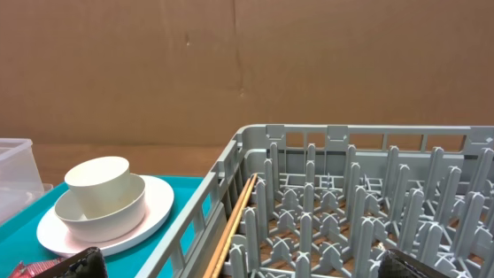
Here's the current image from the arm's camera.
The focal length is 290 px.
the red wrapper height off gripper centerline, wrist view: down by 17.0 cm
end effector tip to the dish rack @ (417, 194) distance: 25.7 cm
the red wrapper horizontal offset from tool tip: left by 23.5 cm
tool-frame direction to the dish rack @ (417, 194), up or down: down
